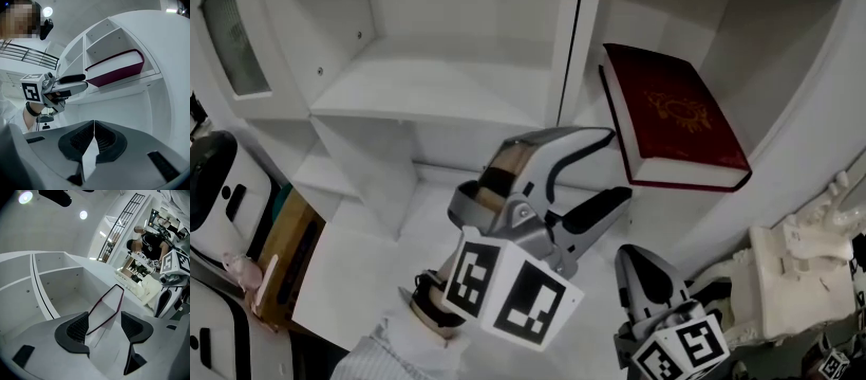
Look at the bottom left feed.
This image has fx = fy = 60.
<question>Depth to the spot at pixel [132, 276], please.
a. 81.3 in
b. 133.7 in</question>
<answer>b</answer>
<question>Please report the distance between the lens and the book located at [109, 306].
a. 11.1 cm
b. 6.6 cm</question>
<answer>a</answer>
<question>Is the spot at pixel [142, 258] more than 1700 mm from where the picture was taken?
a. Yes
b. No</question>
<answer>a</answer>
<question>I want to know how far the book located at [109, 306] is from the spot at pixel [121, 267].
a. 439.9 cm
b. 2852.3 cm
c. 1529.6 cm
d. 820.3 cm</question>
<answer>a</answer>
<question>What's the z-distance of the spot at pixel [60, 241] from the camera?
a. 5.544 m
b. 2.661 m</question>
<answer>b</answer>
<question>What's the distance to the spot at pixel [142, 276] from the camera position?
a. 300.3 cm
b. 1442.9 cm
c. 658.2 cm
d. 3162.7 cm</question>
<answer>a</answer>
